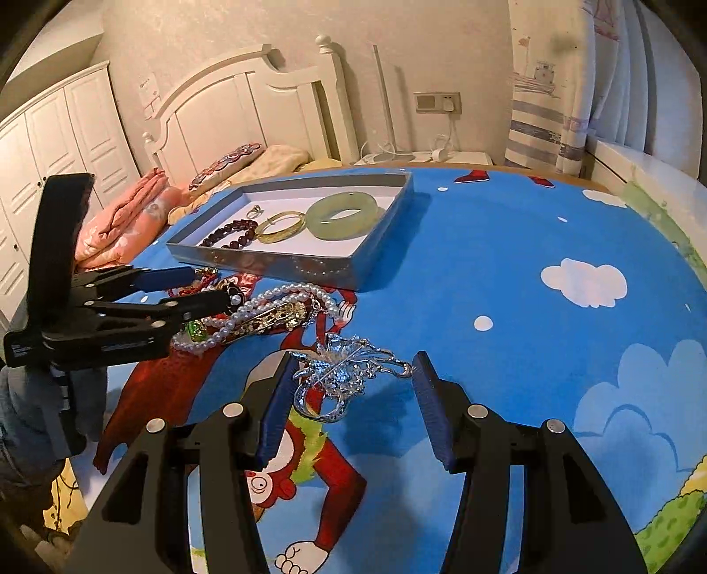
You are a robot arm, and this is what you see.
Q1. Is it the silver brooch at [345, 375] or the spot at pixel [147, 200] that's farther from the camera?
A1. the spot at pixel [147, 200]

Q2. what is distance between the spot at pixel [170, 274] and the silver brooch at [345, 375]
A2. about 18.8 cm

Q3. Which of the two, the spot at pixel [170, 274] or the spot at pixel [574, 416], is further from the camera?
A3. the spot at pixel [170, 274]

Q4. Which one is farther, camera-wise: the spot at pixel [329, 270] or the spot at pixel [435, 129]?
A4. the spot at pixel [435, 129]

